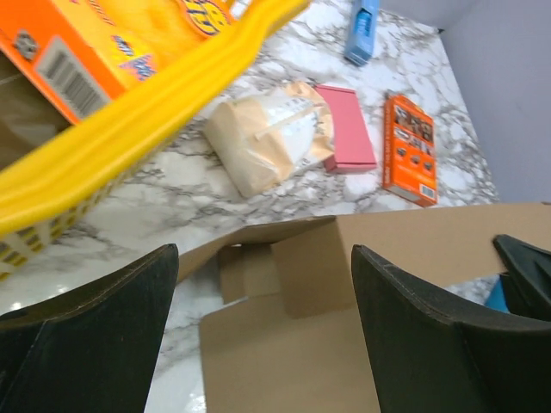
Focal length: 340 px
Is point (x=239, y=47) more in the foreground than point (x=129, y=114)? No
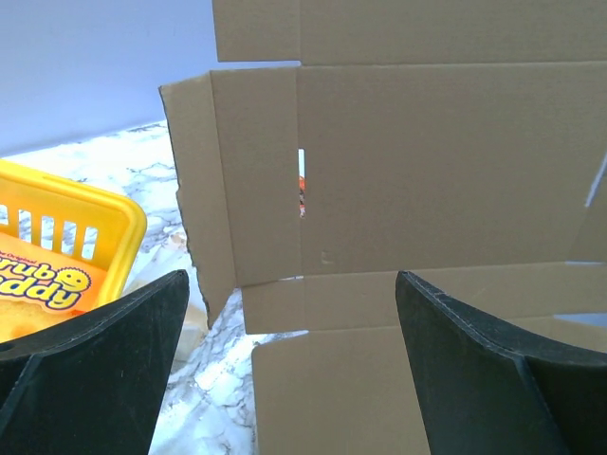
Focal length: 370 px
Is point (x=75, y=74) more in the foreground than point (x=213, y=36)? Yes
